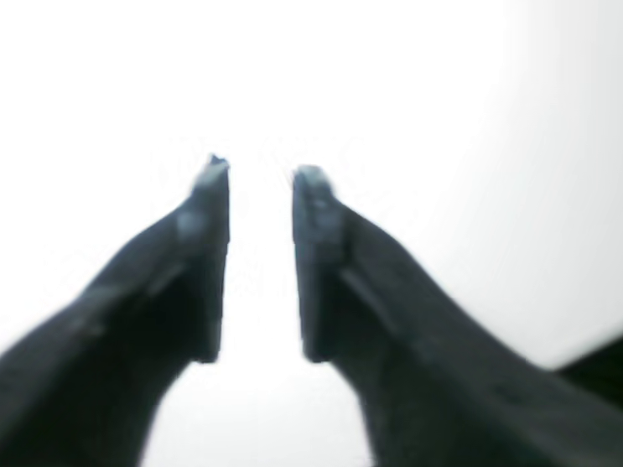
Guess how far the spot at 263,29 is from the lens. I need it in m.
0.27 metres or so.
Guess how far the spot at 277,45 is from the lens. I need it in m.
0.26 metres or so.
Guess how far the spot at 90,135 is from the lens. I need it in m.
0.27 metres or so.
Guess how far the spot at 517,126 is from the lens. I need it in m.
0.24 metres or so.
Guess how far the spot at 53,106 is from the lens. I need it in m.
0.27 metres or so.
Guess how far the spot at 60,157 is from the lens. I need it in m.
0.27 metres or so.
